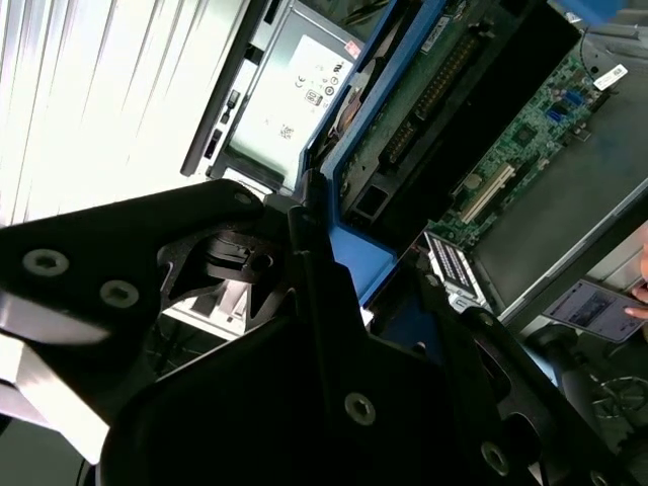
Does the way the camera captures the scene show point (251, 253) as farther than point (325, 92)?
No

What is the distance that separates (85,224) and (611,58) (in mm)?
500

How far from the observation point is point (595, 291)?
1.881ft

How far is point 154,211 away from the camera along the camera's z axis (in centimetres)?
8.8

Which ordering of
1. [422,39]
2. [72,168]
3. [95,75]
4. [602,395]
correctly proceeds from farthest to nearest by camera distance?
[602,395]
[72,168]
[95,75]
[422,39]

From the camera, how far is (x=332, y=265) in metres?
0.097

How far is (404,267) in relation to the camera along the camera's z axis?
0.132 meters

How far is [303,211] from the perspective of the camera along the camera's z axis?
118 millimetres

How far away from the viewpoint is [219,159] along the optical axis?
1.057 feet

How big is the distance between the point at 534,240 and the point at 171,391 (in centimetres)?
43.7

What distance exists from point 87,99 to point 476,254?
0.510 metres

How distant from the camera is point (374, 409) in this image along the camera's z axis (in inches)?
2.71

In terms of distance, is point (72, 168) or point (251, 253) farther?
point (72, 168)

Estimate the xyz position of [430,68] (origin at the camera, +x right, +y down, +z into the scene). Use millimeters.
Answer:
(32, -52, 119)

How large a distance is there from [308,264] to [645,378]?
2186mm

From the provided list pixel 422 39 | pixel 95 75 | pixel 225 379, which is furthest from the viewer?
pixel 95 75

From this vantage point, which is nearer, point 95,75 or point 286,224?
point 286,224

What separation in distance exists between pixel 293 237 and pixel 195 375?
49mm

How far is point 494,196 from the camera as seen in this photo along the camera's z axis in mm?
489

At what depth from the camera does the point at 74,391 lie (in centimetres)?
6.2

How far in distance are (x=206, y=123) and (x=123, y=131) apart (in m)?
0.241

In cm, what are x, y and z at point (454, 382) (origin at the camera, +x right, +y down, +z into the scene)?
(2.7, 2.9, 8.3)

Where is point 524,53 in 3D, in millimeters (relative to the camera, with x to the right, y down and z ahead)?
(54, -50, 105)
